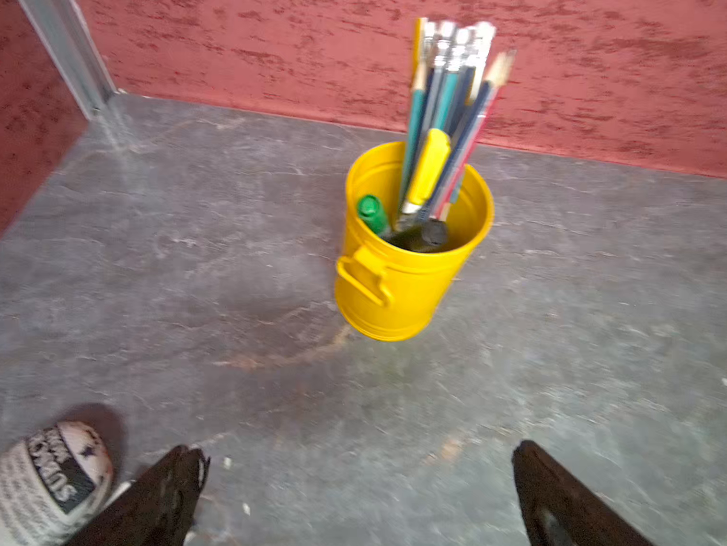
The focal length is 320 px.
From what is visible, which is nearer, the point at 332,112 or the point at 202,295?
the point at 202,295

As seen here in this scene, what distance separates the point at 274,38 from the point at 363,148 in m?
0.152

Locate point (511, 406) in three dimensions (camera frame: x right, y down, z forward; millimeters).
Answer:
(117, 99, 259)

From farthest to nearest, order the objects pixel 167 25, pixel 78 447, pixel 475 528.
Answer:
pixel 167 25 > pixel 475 528 > pixel 78 447

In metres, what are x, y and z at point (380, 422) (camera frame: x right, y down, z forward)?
(0.012, 0.103, 0.238)

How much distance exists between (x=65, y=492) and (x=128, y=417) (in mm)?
52

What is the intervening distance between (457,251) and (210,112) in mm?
370

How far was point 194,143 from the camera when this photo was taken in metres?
0.366

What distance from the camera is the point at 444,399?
0.833ft

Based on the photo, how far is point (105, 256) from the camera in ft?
0.906

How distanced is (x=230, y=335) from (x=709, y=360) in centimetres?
43.3

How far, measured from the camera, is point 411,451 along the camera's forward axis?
23.1 cm

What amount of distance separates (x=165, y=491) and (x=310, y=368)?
0.567ft

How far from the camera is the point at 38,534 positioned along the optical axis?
0.514 feet

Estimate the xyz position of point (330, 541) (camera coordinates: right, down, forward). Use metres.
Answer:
(-0.020, 0.155, 0.197)

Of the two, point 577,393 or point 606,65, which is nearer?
point 577,393

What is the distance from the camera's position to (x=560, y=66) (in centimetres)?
38.7

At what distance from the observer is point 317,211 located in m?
0.337

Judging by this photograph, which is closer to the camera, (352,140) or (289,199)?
(289,199)

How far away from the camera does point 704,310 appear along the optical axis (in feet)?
1.117

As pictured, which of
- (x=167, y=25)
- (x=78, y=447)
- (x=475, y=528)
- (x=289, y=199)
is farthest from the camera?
(x=167, y=25)

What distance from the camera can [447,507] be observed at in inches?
8.50

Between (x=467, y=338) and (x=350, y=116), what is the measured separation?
12.38 inches
